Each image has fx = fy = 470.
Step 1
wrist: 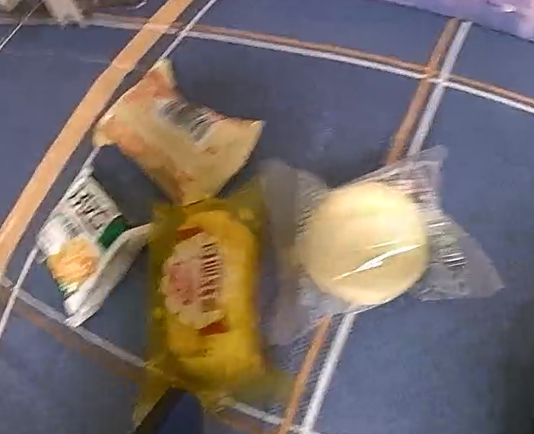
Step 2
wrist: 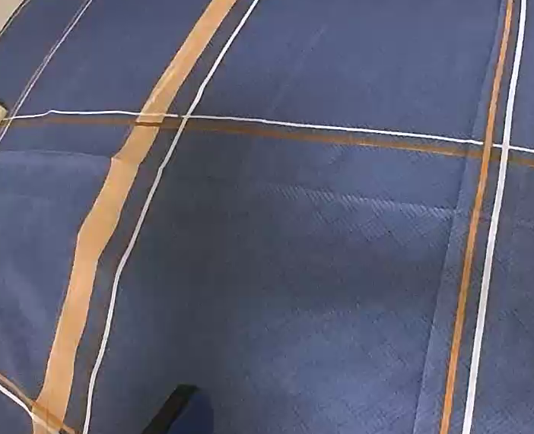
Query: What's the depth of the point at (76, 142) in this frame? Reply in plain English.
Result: The point at (76, 142) has a depth from the camera of 34.7 centimeters.
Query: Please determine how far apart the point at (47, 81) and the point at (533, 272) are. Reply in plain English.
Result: The distance of the point at (47, 81) from the point at (533, 272) is about 44.2 centimeters.
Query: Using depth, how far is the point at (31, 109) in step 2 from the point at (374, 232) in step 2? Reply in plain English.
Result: The point at (31, 109) in step 2 and the point at (374, 232) in step 2 are 35.4 centimeters apart.
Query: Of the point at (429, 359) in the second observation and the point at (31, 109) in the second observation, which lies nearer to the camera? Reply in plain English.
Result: Looking at the point at (429, 359) in the second observation and the point at (31, 109) in the second observation, the camera sits closer to the point at (429, 359) in the second observation.
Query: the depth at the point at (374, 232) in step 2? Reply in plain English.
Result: The point at (374, 232) in step 2 lies at roughly 22.5 centimeters from the camera.
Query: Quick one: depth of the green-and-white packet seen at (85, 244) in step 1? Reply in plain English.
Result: The camera's distance to the green-and-white packet seen at (85, 244) in step 1 comes out to 24.0 centimeters.
